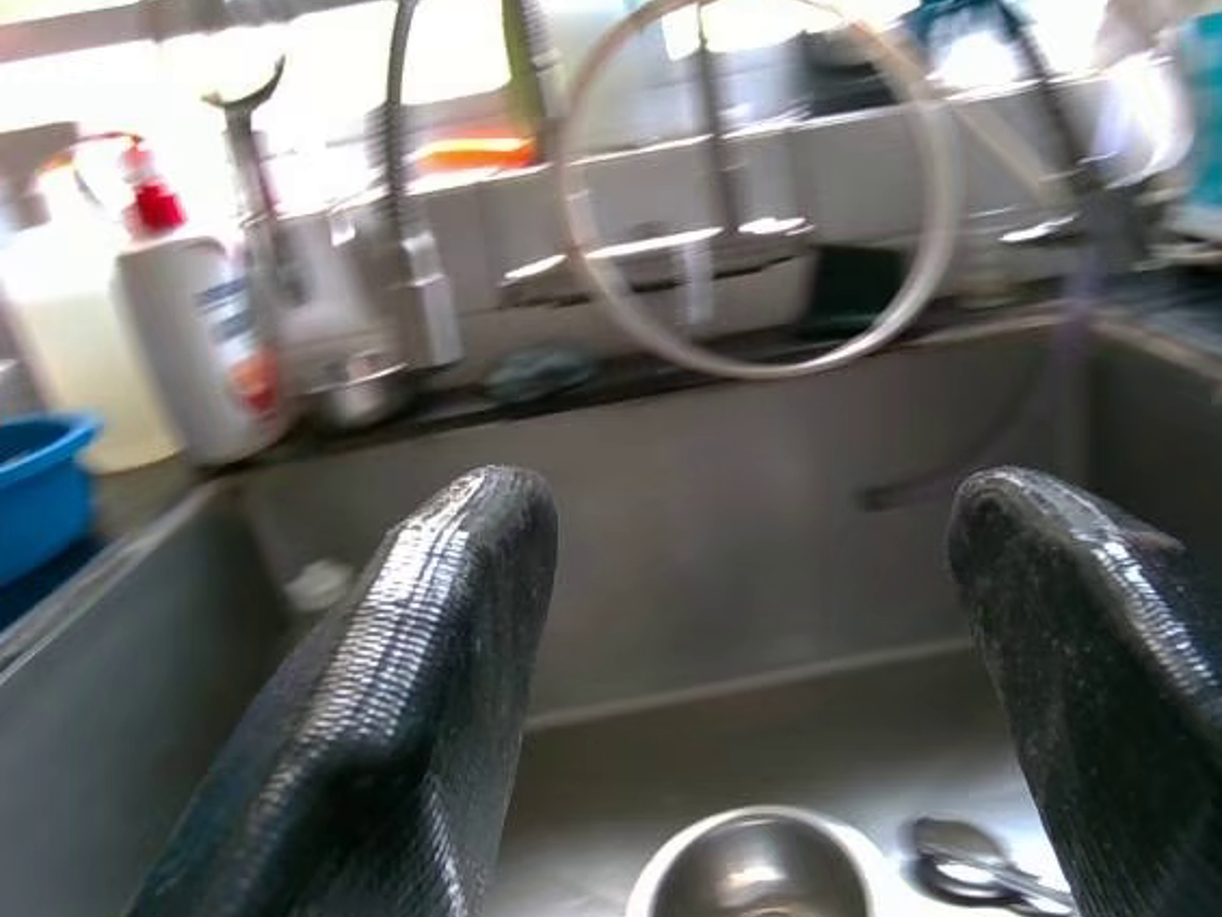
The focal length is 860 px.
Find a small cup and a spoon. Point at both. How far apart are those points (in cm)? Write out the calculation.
Small cup: at (758, 883), depth ≈ 43.2 cm
Spoon: at (983, 874), depth ≈ 42.8 cm
Difference across the image ≈ 11.3 cm
Depth difference = 43.2 - 42.8 = 0.4 cm
Distance = √(difference across the image² + depth difference²) = √(11.3² + 0.4²) = 11.3 cm
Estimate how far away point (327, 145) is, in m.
0.552
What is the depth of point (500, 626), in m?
0.075
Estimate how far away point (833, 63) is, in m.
0.575
